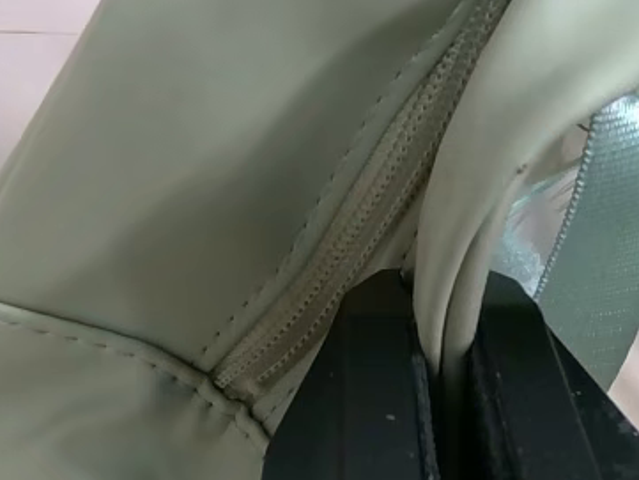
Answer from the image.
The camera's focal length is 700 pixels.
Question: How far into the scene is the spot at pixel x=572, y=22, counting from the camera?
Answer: 0.075 m

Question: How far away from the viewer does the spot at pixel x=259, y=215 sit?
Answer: 0.098 m

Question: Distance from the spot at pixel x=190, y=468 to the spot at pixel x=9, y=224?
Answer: 0.047 m

